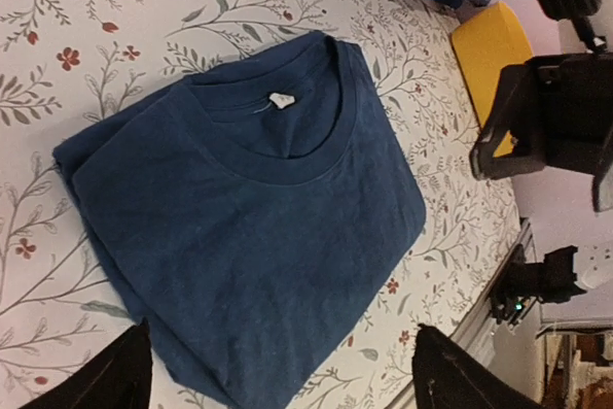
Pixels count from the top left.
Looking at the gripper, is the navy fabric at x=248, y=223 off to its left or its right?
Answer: left
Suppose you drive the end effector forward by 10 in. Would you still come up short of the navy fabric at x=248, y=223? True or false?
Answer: false
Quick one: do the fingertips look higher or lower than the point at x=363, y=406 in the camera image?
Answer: higher
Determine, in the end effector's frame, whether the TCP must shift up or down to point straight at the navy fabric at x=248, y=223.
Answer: down
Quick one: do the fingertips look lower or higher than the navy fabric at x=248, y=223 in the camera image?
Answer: lower
